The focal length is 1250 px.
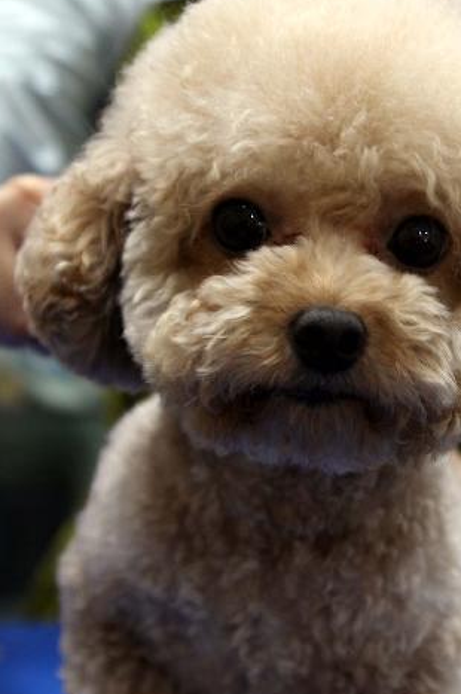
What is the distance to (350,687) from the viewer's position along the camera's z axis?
592mm

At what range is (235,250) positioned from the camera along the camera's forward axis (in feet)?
1.72

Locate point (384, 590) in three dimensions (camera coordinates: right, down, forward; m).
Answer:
(0.07, 0.11, 0.58)

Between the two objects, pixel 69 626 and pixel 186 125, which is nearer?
pixel 186 125

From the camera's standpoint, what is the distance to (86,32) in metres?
1.06

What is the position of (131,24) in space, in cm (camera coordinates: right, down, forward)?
(-8, -28, 108)

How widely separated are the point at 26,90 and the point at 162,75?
0.49 m

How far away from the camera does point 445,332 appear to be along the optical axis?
1.64 ft

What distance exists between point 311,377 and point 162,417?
0.53 ft

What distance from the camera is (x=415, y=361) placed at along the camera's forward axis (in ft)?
1.59

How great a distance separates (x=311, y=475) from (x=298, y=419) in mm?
83

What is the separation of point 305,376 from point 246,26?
16cm

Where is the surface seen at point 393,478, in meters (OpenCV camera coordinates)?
(0.08, 0.06, 0.58)

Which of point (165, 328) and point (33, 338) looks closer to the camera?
point (165, 328)

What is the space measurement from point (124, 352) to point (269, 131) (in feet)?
0.48

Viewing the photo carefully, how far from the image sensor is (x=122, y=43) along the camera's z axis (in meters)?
1.09

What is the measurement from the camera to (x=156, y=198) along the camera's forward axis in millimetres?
534

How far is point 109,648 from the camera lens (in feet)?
2.08

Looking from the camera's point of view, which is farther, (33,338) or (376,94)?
(33,338)

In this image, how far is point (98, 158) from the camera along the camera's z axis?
0.57 meters

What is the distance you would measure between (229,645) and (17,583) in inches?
59.0
